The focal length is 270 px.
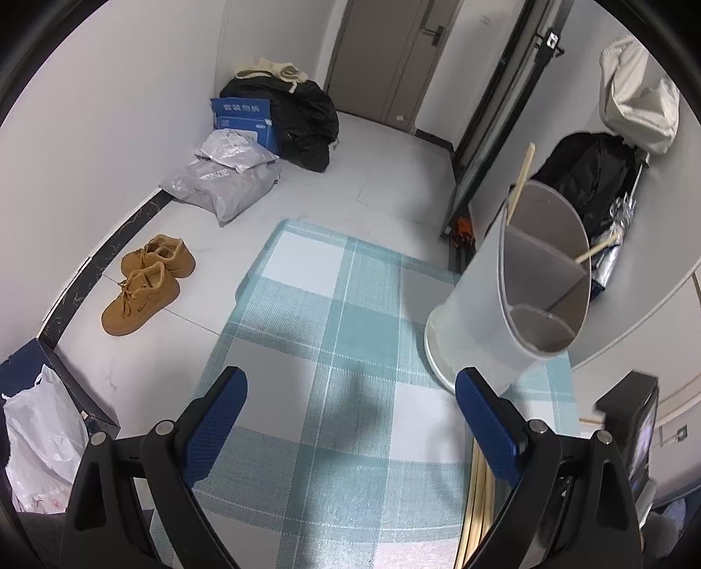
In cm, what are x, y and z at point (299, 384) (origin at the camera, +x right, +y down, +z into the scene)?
(-4.0, 6.9, 20.7)

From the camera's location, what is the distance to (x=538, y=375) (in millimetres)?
272

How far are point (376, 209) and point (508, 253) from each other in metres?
1.020

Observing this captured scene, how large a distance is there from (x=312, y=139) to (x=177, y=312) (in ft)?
2.945

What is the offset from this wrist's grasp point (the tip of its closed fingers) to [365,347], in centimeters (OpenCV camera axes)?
(1.4, 1.0, 11.3)

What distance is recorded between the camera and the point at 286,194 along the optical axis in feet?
3.416

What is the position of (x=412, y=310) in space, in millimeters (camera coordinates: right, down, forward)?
(68, 13, 285)

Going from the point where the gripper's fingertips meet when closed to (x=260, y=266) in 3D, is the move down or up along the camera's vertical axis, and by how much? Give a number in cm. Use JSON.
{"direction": "up", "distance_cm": 6.7}

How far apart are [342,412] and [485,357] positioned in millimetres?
120

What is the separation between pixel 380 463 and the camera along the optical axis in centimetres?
18.3

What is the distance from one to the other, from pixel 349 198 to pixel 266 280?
0.975 m

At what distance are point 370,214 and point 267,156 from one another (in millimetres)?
503

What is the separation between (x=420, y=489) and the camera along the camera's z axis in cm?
17.4

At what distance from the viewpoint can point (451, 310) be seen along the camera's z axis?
21.7 cm

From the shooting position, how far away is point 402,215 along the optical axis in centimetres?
115.4

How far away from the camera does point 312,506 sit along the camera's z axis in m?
0.151

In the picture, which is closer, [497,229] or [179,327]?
[497,229]

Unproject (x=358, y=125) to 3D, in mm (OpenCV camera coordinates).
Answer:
(67, -1357, 1811)

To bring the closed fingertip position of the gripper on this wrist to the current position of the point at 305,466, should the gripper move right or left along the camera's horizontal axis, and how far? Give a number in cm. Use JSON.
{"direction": "left", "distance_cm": 3.2}

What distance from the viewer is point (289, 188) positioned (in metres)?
1.070

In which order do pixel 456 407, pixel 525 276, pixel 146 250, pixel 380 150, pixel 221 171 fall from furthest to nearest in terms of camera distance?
pixel 380 150, pixel 221 171, pixel 146 250, pixel 456 407, pixel 525 276

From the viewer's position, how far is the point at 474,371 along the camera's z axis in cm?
10.1

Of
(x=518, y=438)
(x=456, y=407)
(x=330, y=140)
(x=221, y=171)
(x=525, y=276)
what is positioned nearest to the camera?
(x=518, y=438)

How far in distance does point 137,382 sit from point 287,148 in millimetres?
1127

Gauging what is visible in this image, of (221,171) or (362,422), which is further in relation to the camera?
(221,171)

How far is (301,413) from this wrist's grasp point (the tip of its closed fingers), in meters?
0.091
